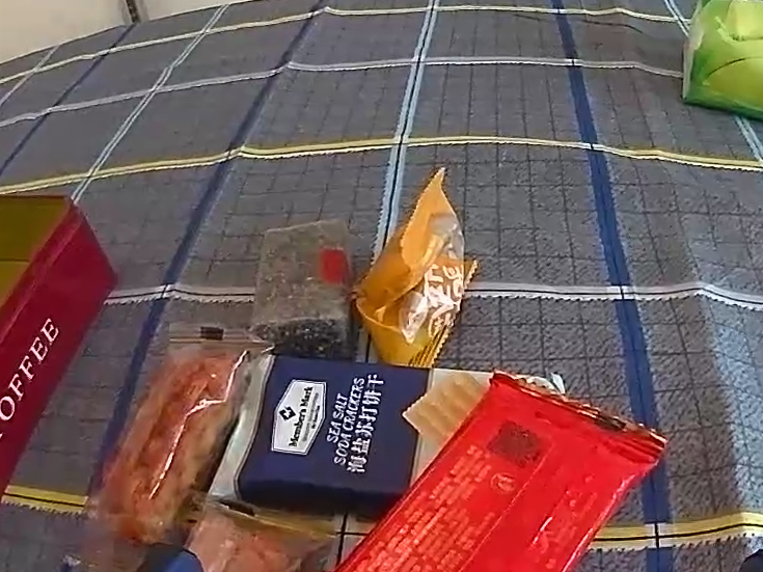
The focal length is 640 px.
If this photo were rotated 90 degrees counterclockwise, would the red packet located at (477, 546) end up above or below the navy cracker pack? above
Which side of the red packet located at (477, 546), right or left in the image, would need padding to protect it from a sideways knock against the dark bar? left
